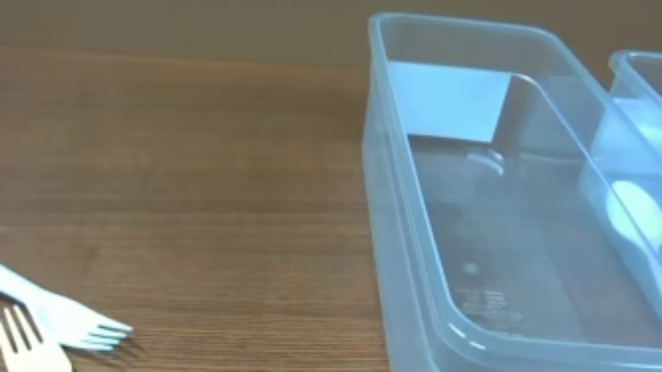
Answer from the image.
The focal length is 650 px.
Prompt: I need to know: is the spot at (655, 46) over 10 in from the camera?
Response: Yes

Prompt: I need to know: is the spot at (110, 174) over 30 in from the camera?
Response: No

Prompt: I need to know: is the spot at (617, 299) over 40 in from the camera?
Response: No

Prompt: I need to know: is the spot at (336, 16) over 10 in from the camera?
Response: Yes

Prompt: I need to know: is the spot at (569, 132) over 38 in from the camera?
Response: No

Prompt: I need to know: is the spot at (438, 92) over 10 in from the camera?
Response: Yes

